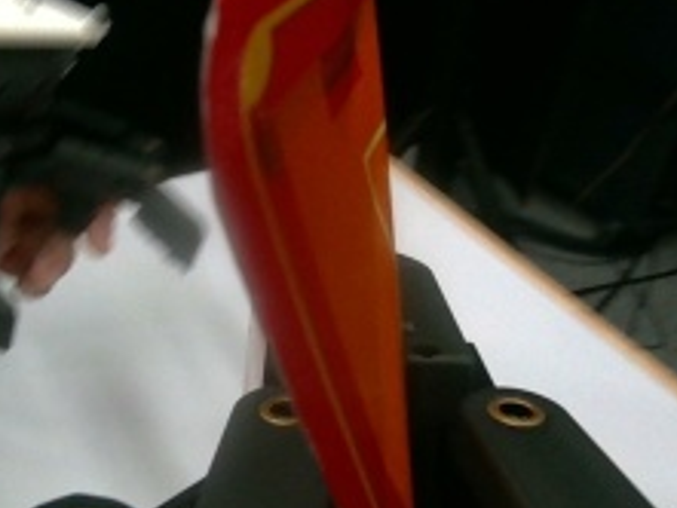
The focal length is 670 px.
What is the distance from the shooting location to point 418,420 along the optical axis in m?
0.078

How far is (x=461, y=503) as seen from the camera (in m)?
0.074

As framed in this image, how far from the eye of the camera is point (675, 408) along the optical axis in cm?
49.3

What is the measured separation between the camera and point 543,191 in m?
1.801

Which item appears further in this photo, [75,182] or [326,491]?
[75,182]

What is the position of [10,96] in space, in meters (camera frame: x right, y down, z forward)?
(-0.138, -0.066, 0.272)

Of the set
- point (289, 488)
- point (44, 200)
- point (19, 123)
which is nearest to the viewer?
point (289, 488)

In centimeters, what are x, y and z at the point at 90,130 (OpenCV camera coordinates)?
(-11.8, -5.9, 31.1)

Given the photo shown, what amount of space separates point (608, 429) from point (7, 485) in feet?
1.295

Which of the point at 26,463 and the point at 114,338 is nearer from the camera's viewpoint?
the point at 26,463

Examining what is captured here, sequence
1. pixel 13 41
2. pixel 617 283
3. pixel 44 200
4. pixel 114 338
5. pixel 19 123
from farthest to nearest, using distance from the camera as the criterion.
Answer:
pixel 617 283, pixel 114 338, pixel 44 200, pixel 19 123, pixel 13 41

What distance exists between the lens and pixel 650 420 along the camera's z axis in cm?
48.0

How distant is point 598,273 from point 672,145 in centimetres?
35.0

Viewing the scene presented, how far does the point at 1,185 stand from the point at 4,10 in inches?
2.87

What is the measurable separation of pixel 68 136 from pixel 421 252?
1.237 ft

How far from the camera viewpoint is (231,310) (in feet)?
1.732

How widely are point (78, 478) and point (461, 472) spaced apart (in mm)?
380

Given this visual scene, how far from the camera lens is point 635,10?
1395mm

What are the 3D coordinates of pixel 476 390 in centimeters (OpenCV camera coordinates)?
(1.6, 1.6, 7.9)

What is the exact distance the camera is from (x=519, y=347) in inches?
20.80

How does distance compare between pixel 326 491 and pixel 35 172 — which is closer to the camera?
pixel 326 491

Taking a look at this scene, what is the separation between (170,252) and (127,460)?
6.88 inches

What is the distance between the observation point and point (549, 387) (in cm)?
49.7
